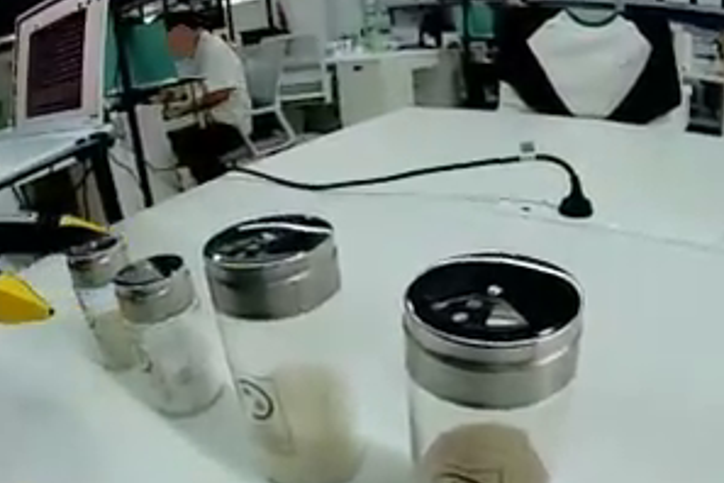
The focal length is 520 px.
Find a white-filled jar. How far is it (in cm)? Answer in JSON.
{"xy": [271, 269], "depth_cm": 18.1}
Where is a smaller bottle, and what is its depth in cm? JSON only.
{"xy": [98, 257], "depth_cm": 29.5}
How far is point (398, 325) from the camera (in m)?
0.355
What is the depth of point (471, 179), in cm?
64.3
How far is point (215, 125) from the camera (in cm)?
215.8
